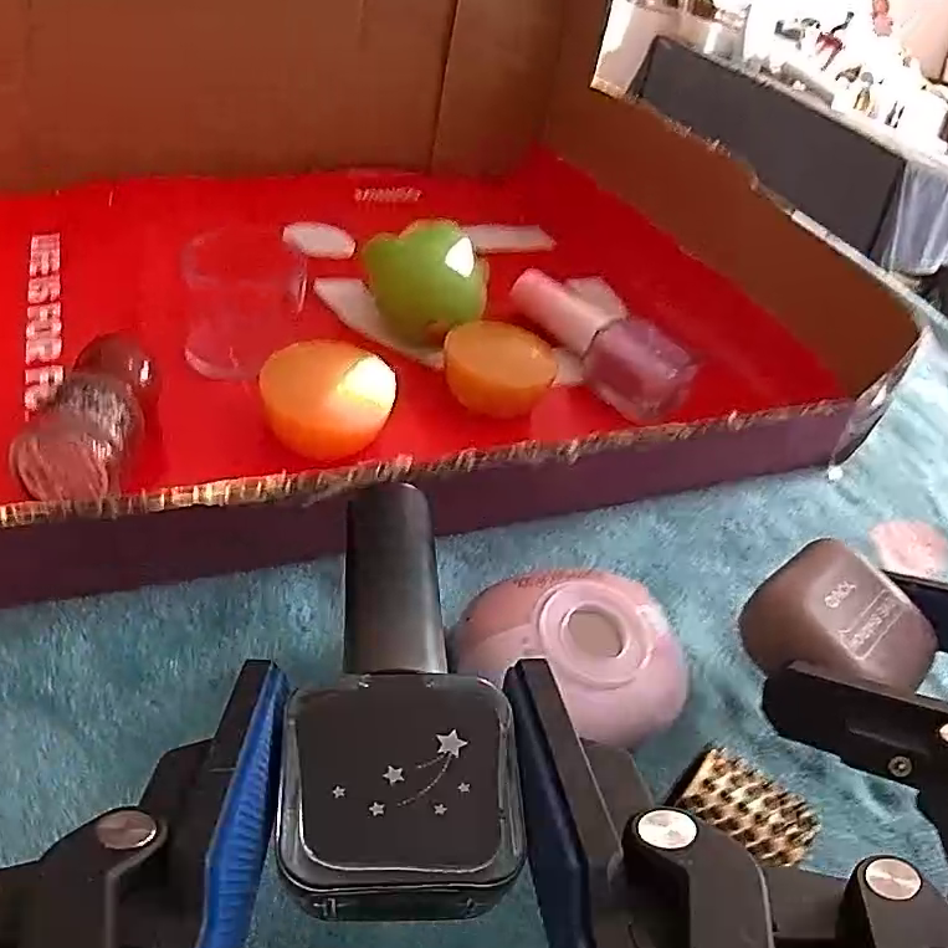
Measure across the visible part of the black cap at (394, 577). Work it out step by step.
True size ≈ 1.5 cm
Opposite edges: (345, 578), (436, 577)
Size in the image = √((436 − 345)² + (578 − 577)²) = 91 px
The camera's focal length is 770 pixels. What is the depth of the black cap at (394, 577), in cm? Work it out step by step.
Depth = focal length × true size / size in the image = 770 × 1.5 / 91 = 12.7 cm
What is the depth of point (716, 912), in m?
0.06
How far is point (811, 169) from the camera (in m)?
1.08
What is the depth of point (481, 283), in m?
0.26
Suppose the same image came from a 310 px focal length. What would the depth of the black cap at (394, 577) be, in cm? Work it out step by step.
Depth = focal length × true size / size in the image = 310 × 1.5 / 91 = 5.1 cm
